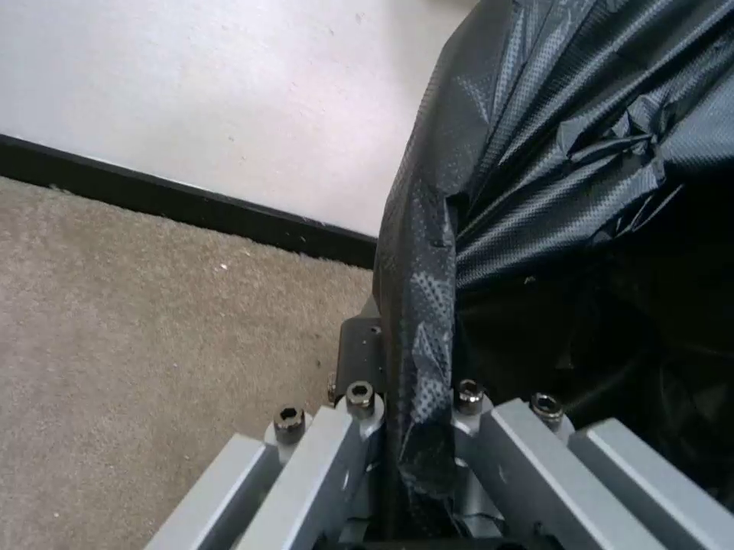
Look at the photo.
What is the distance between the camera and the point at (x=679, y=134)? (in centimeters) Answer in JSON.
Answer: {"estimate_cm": 14}
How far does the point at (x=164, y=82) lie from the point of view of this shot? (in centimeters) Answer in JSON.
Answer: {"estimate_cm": 44}
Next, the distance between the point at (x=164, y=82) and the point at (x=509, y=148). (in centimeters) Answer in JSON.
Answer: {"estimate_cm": 44}
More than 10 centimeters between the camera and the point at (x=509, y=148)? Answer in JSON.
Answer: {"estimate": true}
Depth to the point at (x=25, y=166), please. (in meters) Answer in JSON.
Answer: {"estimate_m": 0.49}
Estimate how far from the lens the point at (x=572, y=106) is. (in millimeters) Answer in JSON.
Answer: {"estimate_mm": 141}
